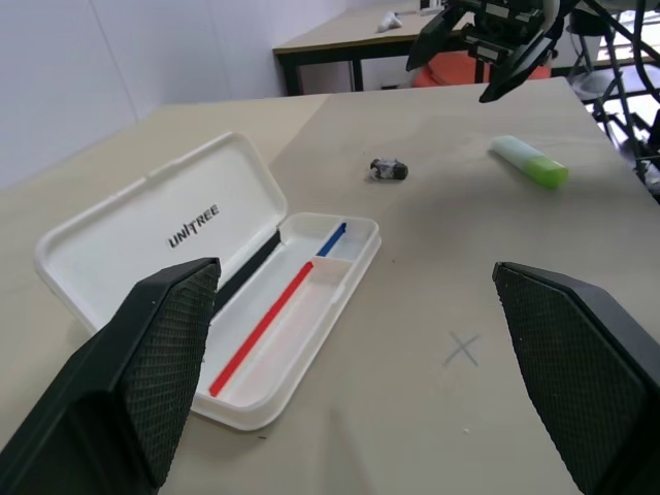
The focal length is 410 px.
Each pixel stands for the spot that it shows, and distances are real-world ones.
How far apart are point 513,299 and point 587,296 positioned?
0.02m

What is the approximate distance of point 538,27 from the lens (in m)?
0.29

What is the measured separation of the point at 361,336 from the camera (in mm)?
244

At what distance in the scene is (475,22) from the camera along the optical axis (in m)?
0.32

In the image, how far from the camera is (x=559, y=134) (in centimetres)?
45.8

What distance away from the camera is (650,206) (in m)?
0.31

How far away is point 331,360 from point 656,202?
0.29 metres

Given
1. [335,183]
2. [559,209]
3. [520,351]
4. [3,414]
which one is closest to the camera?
[520,351]

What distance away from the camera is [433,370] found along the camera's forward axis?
8.51 inches

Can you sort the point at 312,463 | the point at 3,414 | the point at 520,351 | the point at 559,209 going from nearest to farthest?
the point at 520,351, the point at 312,463, the point at 3,414, the point at 559,209

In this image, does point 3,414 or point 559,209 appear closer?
point 3,414

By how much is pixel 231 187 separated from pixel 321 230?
0.08m

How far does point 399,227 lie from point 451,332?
0.12m

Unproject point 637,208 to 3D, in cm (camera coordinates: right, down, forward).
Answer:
(23.9, -3.2, 31.1)

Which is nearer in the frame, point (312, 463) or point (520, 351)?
point (520, 351)

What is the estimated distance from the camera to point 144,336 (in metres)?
0.06

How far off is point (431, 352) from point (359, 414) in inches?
2.16

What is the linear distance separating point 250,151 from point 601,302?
0.30 metres

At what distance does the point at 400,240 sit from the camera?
319mm

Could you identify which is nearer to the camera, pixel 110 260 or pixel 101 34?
pixel 110 260

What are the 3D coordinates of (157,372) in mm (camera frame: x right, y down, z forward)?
(-29, 20, 67)

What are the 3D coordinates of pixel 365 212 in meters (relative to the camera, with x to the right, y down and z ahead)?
(0.031, -0.033, 0.363)

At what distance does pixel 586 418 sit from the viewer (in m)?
0.07
